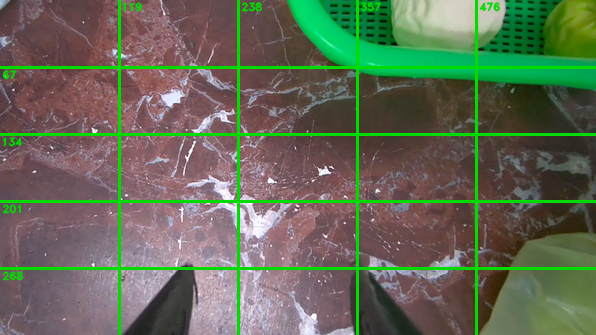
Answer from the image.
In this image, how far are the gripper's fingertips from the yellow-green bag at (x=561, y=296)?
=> 24.0 cm
